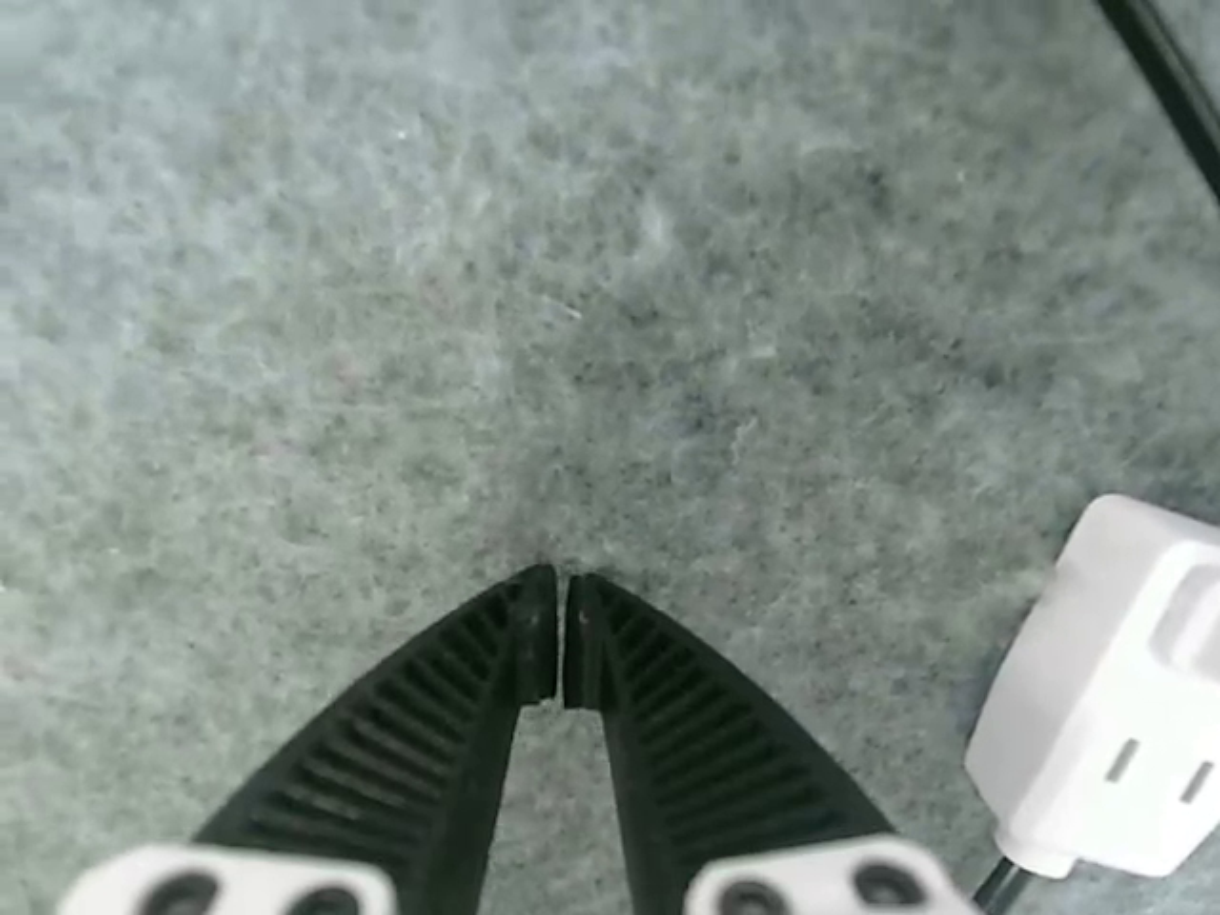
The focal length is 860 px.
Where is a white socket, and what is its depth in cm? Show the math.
Location: (1116, 696)
Edge pixels: (1092, 504), (1092, 862)
Apparent size = 862 − 504 = 358 px
Actual size ≈ 5.0 cm
Distance = focal length × actual size ÷ apparent size = 860 × 5.0 ÷ 358 = 12.0 cm
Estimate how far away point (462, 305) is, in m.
0.114
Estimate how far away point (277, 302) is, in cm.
11.3
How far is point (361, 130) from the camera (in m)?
0.107
